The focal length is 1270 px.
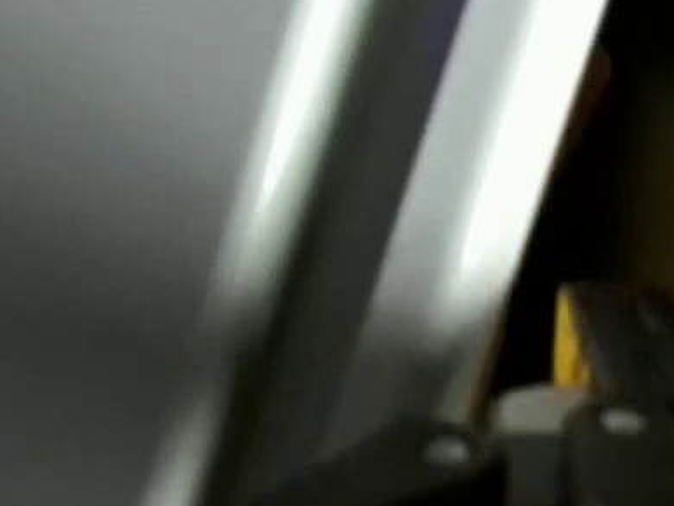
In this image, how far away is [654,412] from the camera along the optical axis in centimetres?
12.5

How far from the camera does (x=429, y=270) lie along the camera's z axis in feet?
0.56

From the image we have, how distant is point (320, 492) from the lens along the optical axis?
113 mm

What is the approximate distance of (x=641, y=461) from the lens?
11.6cm

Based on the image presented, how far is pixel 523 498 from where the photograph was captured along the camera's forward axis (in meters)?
0.12

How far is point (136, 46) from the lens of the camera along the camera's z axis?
7.38 inches
